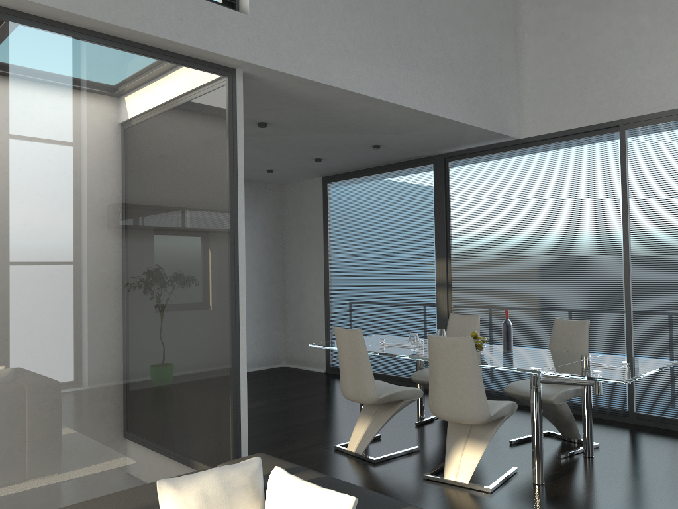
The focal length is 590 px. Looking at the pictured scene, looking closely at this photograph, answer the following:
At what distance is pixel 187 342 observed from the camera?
11.4 ft

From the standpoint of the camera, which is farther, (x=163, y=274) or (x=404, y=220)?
(x=404, y=220)

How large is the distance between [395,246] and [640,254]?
111 inches

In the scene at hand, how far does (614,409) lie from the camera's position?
5296 millimetres

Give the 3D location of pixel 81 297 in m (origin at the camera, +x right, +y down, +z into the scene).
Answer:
(-1.35, 0.23, 3.07)

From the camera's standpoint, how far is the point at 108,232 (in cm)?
318

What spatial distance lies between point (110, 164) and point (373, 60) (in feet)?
7.24

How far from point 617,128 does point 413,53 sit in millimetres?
2033

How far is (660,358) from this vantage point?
5.01 m

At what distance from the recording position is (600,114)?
539 centimetres

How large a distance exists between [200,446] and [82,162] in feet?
5.82

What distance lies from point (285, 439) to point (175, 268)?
2094mm

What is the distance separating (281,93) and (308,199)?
13.3 ft

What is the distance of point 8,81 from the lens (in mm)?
2868

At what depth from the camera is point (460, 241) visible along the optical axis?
652cm

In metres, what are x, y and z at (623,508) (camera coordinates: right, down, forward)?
(1.62, 1.45, 3.35)

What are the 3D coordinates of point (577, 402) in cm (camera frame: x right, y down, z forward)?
(225, 139, 553)

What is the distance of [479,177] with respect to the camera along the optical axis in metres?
6.32

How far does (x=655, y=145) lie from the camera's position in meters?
5.06

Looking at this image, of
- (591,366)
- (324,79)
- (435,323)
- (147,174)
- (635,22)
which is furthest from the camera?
(435,323)

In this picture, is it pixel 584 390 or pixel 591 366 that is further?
pixel 584 390

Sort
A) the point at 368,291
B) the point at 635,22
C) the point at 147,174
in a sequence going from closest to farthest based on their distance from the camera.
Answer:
the point at 147,174 < the point at 635,22 < the point at 368,291

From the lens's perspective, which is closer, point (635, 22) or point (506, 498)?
point (506, 498)
